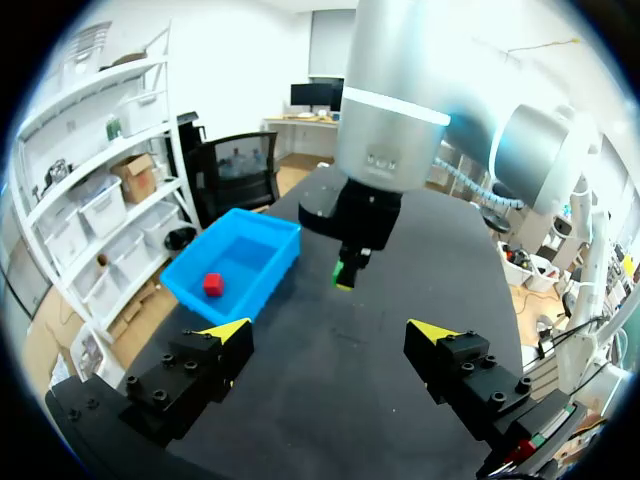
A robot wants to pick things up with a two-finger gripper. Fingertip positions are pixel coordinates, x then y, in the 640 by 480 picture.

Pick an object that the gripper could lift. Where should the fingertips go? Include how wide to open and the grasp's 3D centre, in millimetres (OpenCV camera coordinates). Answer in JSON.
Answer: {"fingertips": [[199, 286], [233, 285]], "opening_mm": 70, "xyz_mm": [-205, 76, 340]}

